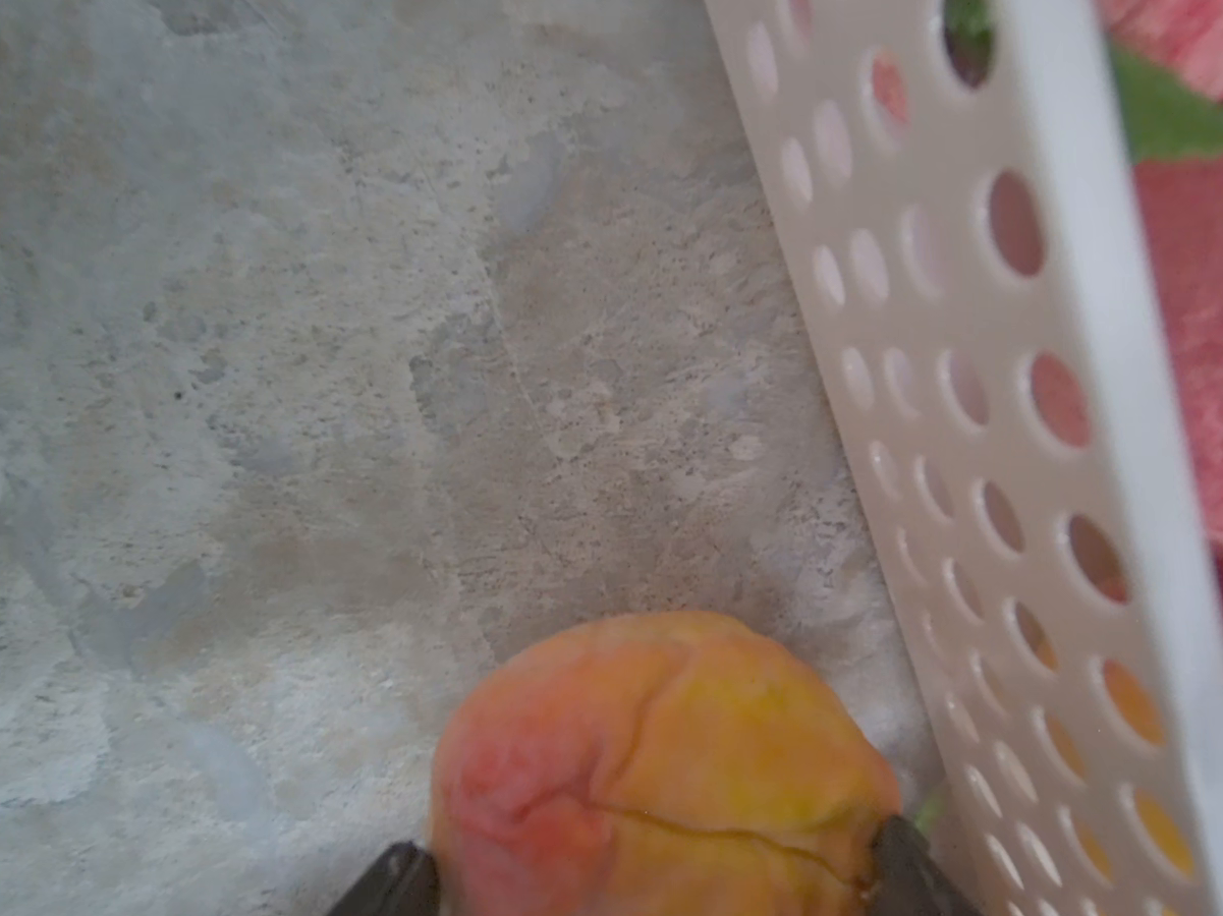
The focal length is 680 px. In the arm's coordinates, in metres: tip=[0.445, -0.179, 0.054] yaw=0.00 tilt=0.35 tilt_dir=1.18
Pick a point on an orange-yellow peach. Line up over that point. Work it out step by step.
Orange-yellow peach: pixel (660, 735)
Going straight down, the gripper lands at: (663, 857)
Offset right in the image ≈ -0.001 m
Offset up in the image ≈ 0.019 m
Image right, in the arm's axes = (cos(yaw), sin(yaw)) = (cos(0.00), sin(0.00)) = (1.000, 0.000)
Image up, in the arm's axes = (-sin(yaw), cos(yaw)) = (0.000, 1.000)
Move = offset right * image right + offset up * image up = -0.001 * (1.000, 0.000) + 0.019 * (0.000, 1.000) = (-0.001, 0.019) m
Goal = tip + move = (0.445, -0.179) + (-0.001, 0.019) = (0.444, -0.160) m
Length of the move = sqrt((-0.001)^2 + 0.019^2) = 0.019 m
Lined up already (within 0.02 m)? 0.019 < 0.02, so yes
